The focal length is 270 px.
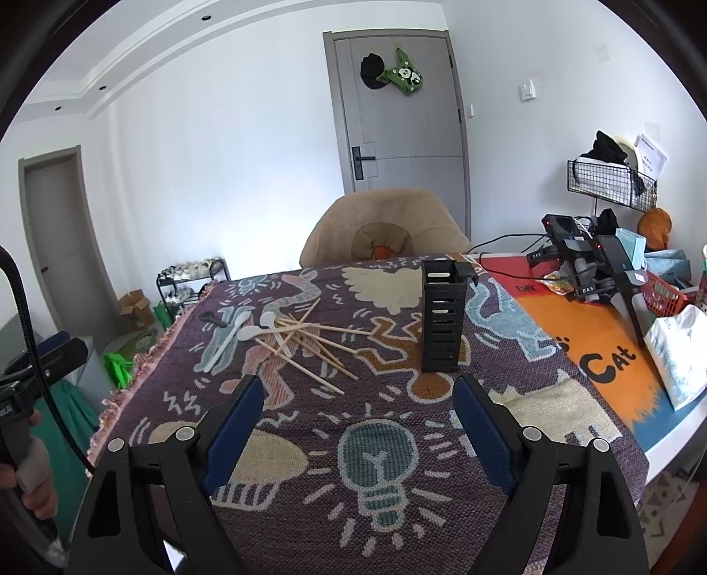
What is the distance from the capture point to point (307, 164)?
1.635m

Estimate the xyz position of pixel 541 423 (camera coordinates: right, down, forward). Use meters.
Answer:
(0.195, 0.126, 0.221)

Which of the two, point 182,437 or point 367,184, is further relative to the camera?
point 367,184

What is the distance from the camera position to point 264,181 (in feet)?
5.508

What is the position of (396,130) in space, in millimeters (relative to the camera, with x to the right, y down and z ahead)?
(255, -1149, 1519)

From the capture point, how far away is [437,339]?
0.995 ft

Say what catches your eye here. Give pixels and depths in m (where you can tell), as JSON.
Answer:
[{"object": "black slotted utensil holder", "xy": [442, 316], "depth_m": 0.288}, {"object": "tan chair", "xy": [385, 226], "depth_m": 0.860}, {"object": "patterned cloth", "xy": [376, 442], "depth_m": 0.249}, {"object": "small black spoon", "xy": [212, 319], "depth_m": 0.523}, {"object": "red basket", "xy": [665, 294]}, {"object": "white bag", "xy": [676, 354]}]

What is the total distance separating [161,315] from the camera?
6.453 feet

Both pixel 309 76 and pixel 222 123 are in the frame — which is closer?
pixel 309 76

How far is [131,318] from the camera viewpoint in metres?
2.006

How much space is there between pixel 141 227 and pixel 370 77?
7.183 ft

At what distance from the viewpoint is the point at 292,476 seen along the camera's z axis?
22.1 cm

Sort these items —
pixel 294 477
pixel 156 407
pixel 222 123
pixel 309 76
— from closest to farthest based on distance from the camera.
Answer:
pixel 294 477, pixel 156 407, pixel 309 76, pixel 222 123

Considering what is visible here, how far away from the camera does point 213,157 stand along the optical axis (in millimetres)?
1559

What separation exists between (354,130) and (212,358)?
66.11 inches

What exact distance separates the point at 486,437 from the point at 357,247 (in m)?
0.846

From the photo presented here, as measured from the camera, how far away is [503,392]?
10.77 inches

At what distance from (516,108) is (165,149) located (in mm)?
2339
